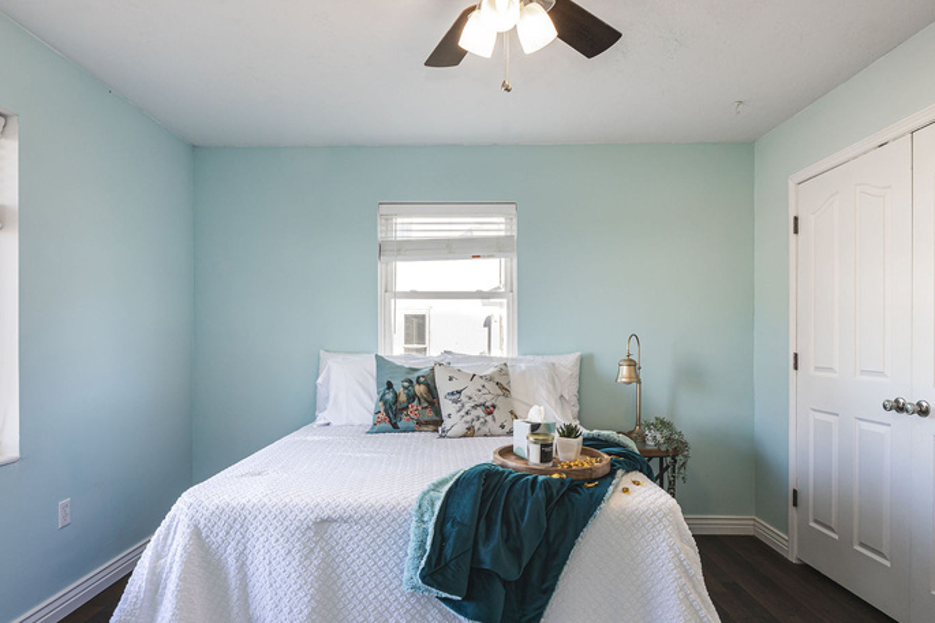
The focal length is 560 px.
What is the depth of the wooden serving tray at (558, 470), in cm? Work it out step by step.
Opposite edges: (493, 460), (610, 465)
Actual span ≈ 39.5 cm
Span in the image = √((610 - 493)² + (465 - 460)²) = 117 px
Depth = focal length × actual span / span in the image = 560 × 39.5 / 117 = 189.1 cm
